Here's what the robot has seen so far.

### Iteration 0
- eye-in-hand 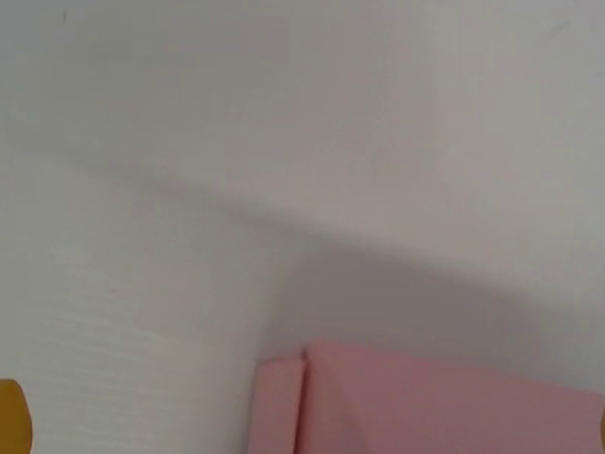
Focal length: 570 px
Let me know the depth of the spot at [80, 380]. 8.0 inches
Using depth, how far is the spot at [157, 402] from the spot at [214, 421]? 0.9 inches
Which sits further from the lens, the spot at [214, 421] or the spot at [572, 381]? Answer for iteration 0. The spot at [572, 381]

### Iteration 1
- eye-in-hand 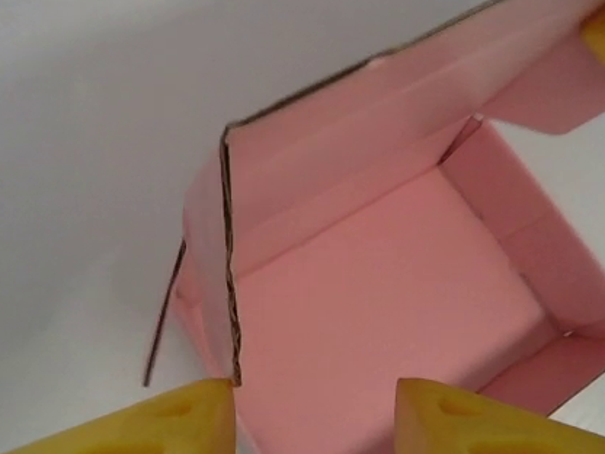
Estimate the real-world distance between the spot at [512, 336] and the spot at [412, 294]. 2.0 inches
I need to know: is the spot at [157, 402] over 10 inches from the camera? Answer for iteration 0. No

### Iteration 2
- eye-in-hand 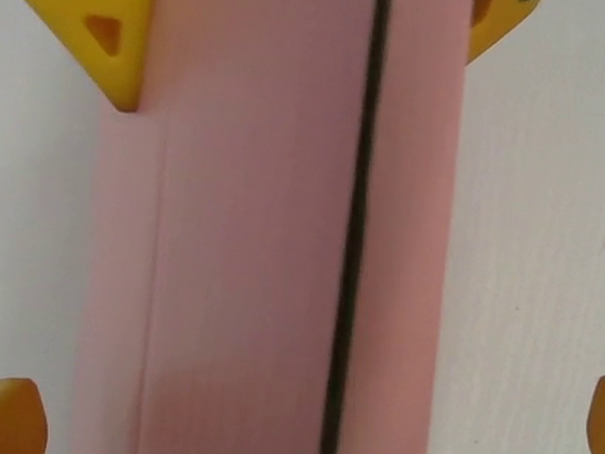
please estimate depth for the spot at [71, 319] 10.7 inches
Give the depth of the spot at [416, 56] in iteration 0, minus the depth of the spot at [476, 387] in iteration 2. 2.1 inches

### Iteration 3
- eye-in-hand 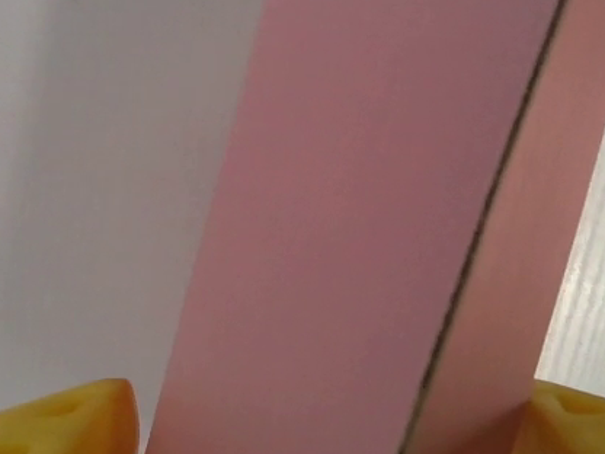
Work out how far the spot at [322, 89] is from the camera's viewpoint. 2.9 inches
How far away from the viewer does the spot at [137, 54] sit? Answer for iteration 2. 3.1 inches
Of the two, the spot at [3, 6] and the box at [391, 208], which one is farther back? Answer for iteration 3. The spot at [3, 6]

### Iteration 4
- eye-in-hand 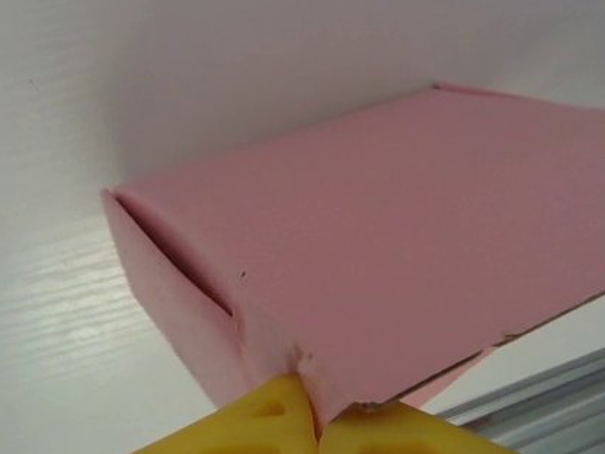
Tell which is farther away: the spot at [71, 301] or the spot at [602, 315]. The spot at [602, 315]
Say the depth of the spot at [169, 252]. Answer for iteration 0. 8.5 inches
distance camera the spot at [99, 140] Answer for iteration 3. 6.7 inches
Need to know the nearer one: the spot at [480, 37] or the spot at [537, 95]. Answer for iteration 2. The spot at [480, 37]
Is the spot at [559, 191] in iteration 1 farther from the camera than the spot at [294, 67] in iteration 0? Yes
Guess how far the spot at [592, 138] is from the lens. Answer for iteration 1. 11.8 inches
